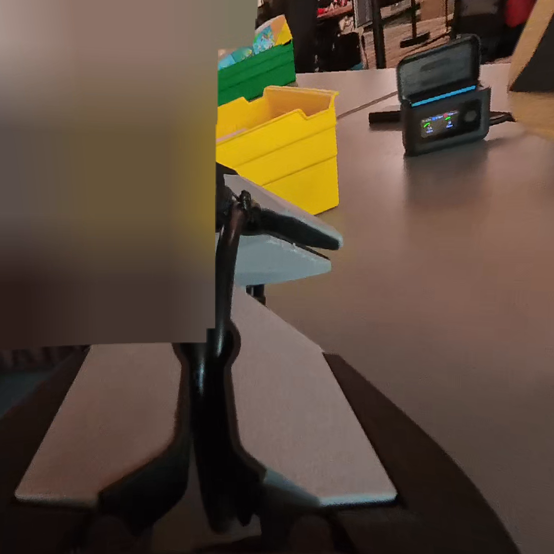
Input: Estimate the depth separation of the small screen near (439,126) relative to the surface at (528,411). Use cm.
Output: approximately 26.8cm
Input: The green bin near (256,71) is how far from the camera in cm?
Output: approximately 117.9cm
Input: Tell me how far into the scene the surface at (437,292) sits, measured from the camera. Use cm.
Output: approximately 27.2cm
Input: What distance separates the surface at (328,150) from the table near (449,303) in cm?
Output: approximately 19.0cm
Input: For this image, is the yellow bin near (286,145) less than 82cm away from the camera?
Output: yes
